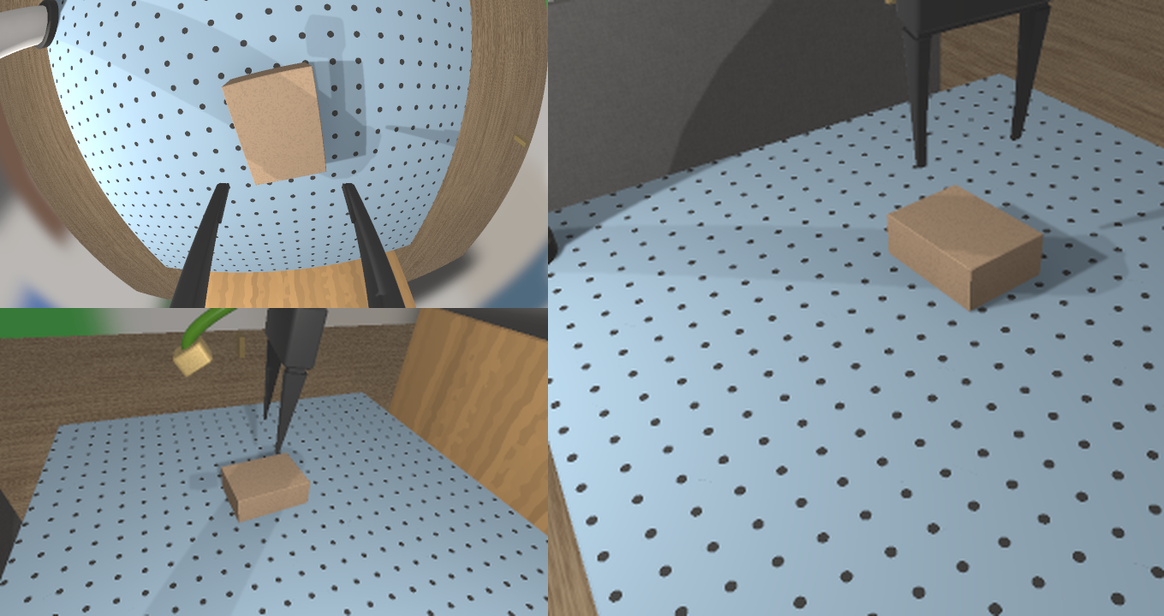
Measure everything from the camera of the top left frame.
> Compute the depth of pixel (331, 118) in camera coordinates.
22.9cm
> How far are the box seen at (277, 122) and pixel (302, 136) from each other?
2.9cm
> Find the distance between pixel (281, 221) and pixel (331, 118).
19.7cm
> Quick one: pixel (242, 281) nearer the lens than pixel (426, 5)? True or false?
false
